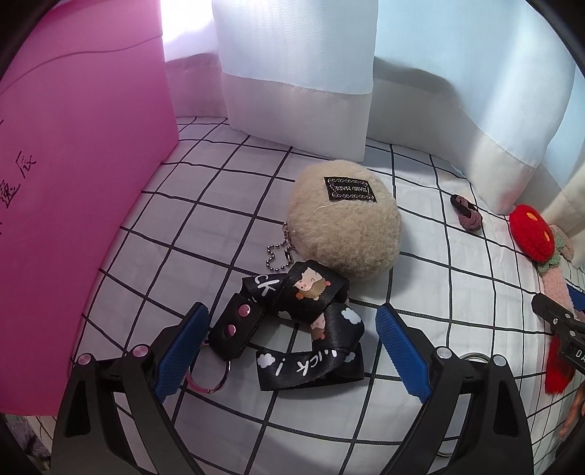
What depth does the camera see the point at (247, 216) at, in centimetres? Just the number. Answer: 15.0
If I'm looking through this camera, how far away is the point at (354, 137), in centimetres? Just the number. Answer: 15.9
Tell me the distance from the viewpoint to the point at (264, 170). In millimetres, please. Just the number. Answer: 173
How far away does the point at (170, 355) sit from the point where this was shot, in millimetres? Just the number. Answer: 66
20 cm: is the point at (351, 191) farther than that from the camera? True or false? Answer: False.
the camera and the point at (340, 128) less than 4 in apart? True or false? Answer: False.
